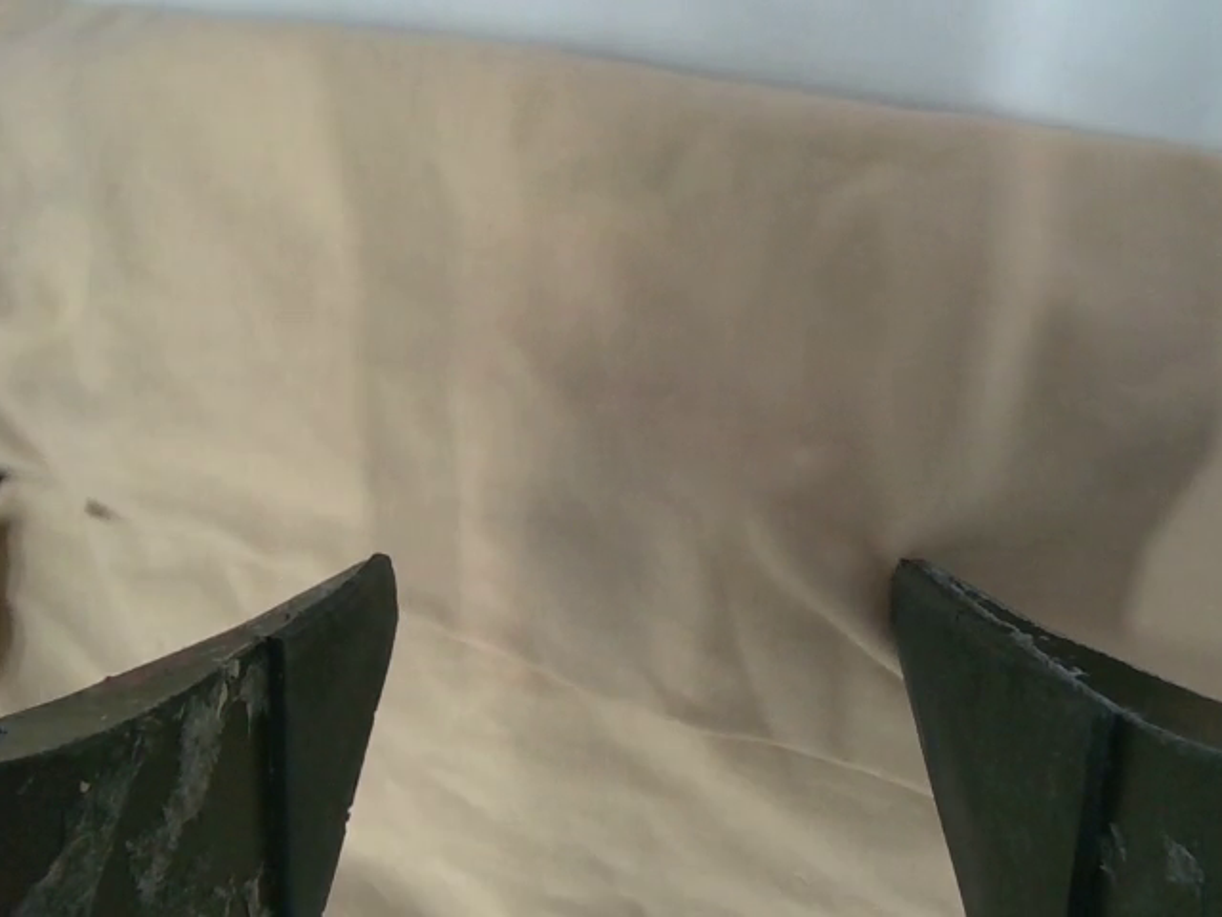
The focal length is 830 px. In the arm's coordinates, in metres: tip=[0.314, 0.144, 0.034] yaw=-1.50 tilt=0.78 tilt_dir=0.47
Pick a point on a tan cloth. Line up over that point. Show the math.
Tan cloth: pixel (644, 342)
Where the gripper would land: (678, 551)
Gap right in the image ≈ -0.007 m
Gap up in the image ≈ 0.042 m
Image right, in the arm's axes = (cos(yaw), sin(yaw)) = (cos(-1.50), sin(-1.50)) = (0.071, -0.997)
Image up, in the arm's axes = (-sin(yaw), cos(yaw)) = (0.997, 0.071)
Move = gap right × image right + gap up × image up = -0.007 × (0.071, -0.997) + 0.042 × (0.997, 0.071) = (0.041, 0.010) m
Target = tip + move = (0.314, 0.144) + (0.041, 0.010) = (0.355, 0.154) m
Length of the move = √(0.041² + 0.010²) = 0.042 m
Already lined up (within 0.02 m)? 0.042 ≥ 0.02, so no
